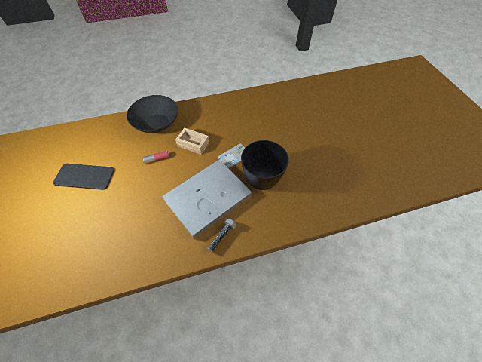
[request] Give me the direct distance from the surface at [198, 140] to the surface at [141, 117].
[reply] About 0.21 m.
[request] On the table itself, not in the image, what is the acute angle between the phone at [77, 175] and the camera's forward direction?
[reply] About 85°.
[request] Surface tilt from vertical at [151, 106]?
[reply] About 43°.
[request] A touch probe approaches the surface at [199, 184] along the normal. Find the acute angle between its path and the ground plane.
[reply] About 90°.
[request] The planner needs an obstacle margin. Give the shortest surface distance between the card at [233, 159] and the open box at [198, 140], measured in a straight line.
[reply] About 0.05 m.
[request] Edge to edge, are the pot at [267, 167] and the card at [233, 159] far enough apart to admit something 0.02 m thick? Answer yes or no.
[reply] Yes.
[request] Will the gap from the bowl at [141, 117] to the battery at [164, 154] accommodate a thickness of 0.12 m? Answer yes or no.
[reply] No.
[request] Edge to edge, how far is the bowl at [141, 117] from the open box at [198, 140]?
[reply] About 0.04 m.
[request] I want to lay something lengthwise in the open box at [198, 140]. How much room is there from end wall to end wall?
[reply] About 0.06 m.
